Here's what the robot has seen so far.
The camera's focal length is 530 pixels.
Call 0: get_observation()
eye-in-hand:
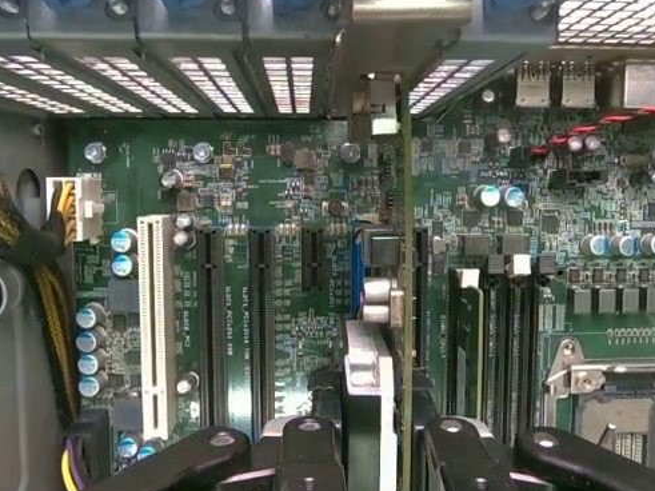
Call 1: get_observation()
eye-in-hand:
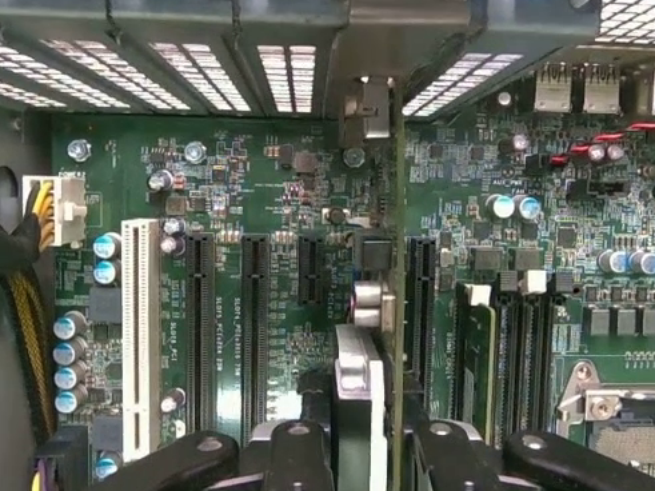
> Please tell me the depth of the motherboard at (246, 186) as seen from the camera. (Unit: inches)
7.7
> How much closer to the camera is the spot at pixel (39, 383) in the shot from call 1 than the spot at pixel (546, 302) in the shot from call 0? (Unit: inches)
1.1
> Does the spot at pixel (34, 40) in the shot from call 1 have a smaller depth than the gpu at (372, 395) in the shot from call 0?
Yep.
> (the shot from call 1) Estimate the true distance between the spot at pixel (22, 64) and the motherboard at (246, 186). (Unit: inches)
3.5
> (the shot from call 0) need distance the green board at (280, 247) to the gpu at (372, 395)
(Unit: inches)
3.8
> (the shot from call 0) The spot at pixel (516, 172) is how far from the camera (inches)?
8.4
